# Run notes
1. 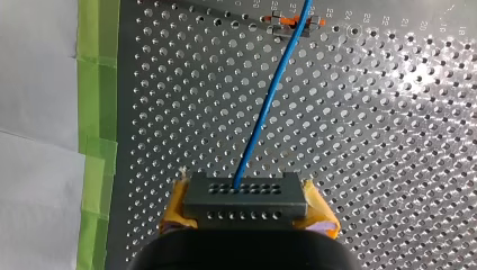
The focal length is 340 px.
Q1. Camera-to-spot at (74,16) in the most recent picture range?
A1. 39.7 centimetres

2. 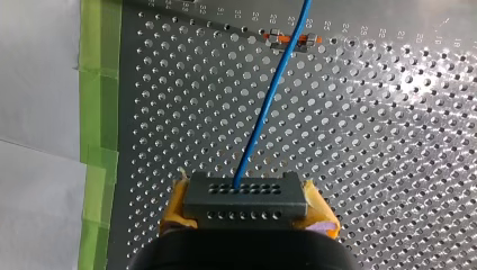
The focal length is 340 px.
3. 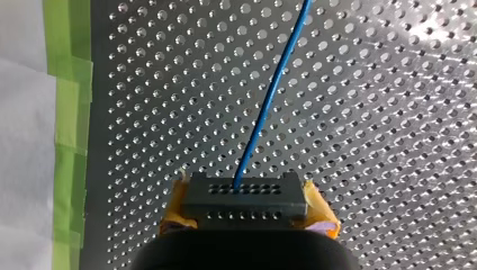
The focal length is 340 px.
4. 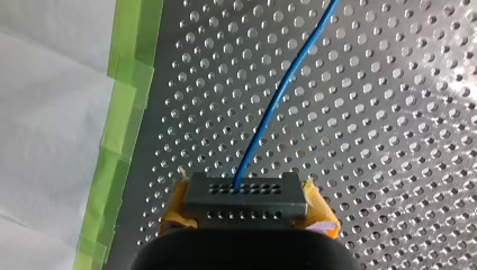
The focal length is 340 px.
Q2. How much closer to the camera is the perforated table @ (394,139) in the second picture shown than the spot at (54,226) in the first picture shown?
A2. 8.4 centimetres

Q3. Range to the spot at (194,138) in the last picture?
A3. 36.9 centimetres

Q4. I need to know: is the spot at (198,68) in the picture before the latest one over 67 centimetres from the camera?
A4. No

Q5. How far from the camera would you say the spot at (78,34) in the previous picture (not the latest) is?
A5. 35.1 centimetres

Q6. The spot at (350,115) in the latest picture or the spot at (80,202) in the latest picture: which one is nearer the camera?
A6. The spot at (350,115) in the latest picture

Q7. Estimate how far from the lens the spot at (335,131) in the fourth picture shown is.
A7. 33.7 centimetres

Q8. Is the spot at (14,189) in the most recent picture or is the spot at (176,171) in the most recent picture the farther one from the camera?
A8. The spot at (14,189) in the most recent picture

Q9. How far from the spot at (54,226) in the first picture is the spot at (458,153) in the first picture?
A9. 53.5 centimetres

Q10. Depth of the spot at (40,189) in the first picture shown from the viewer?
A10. 47.0 centimetres

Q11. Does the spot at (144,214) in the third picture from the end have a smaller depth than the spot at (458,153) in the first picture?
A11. No

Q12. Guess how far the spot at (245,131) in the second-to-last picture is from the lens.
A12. 37.3 centimetres

